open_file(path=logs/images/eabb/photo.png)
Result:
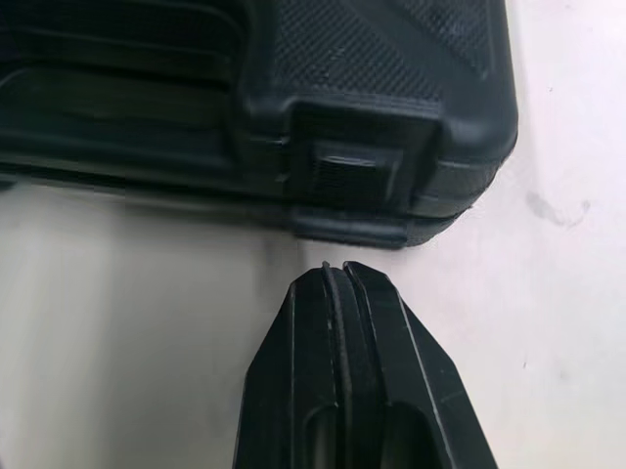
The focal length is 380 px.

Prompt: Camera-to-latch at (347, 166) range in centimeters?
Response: 8.4 centimetres.

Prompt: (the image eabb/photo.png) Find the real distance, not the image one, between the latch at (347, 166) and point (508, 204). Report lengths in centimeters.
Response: 7.8 centimetres.

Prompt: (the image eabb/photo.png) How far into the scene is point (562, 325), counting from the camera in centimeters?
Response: 11.9 centimetres.

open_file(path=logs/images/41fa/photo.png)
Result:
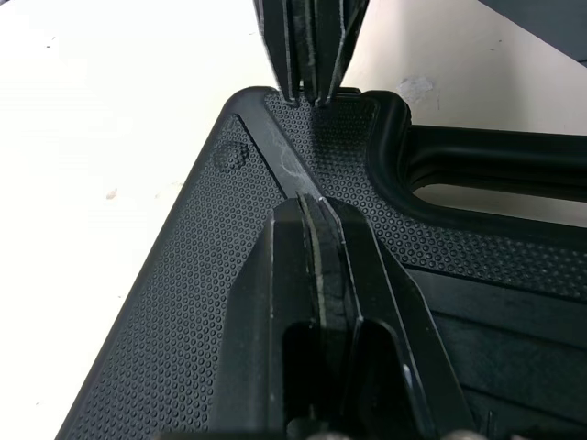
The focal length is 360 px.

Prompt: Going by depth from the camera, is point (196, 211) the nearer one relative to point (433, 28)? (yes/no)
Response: Yes.

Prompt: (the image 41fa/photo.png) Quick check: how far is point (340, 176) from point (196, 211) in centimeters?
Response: 5.0 centimetres.

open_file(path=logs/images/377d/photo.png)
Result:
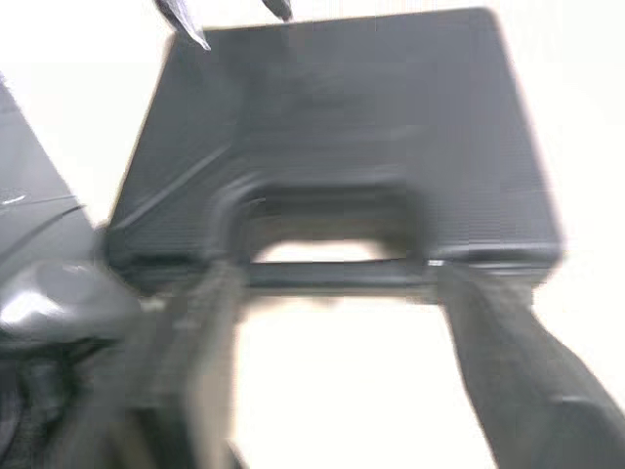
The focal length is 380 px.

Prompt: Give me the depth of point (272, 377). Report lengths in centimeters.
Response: 20.7 centimetres.

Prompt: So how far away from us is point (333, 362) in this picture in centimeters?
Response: 20.7 centimetres.

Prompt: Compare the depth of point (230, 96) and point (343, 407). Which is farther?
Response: Point (230, 96).

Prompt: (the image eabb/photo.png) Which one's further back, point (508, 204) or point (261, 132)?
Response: Point (508, 204).

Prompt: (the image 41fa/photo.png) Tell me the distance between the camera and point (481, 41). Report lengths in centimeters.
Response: 22.4 centimetres.

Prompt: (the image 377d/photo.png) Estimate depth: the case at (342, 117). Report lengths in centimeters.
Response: 21.1 centimetres.

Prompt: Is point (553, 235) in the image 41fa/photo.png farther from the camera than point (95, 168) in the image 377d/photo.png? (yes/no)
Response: No.

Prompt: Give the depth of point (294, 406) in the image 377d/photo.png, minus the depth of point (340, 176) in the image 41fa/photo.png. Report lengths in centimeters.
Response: 8.7 centimetres.

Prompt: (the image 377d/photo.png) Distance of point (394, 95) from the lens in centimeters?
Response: 21.4 centimetres.

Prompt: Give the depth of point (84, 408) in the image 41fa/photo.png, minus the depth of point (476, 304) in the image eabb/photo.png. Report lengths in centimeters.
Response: -2.0 centimetres.

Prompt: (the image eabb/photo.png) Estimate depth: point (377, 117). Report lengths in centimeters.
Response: 7.4 centimetres.

